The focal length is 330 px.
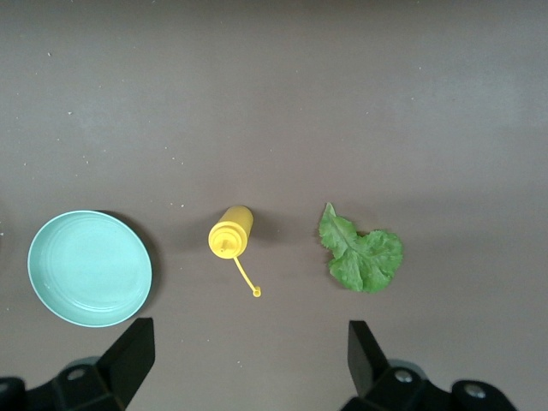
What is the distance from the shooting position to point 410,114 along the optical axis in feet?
1.69

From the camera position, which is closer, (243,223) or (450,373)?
(243,223)

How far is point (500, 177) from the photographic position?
534mm

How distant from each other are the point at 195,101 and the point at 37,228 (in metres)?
0.34

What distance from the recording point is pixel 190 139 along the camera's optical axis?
51.9 cm

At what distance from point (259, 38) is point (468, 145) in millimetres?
368

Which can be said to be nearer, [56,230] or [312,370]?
[56,230]

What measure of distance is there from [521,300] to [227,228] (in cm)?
53.4

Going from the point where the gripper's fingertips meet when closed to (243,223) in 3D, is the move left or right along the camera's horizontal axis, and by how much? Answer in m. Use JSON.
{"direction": "left", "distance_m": 0.033}

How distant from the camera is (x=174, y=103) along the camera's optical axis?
1.670 feet

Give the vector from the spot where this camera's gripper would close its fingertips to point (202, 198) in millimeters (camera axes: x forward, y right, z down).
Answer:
(372, -108, -74)

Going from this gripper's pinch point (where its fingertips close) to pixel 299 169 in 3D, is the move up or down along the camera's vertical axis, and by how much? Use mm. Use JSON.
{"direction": "up", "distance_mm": 119}

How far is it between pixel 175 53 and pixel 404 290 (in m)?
0.53

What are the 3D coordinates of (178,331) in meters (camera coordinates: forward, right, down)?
(0.577, -0.171, 0.219)

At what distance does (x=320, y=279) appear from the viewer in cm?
56.3

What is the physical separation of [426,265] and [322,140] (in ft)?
0.91

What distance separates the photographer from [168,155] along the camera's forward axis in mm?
523

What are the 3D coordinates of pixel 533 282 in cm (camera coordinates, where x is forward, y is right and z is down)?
(56.5, 44.2, 13.0)

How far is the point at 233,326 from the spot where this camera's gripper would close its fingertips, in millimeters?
443

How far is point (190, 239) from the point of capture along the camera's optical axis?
54.7 centimetres

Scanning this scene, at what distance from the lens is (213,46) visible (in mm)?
495

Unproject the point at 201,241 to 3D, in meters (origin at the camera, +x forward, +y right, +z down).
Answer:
(0.548, -0.123, 0.056)

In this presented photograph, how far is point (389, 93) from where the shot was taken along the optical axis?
50.9cm

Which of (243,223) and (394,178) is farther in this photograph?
(394,178)

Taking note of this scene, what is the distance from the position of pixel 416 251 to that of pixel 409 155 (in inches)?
6.33

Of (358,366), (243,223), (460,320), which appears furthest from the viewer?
(460,320)

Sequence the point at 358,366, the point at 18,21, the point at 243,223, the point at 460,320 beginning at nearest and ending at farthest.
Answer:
the point at 358,366, the point at 243,223, the point at 18,21, the point at 460,320
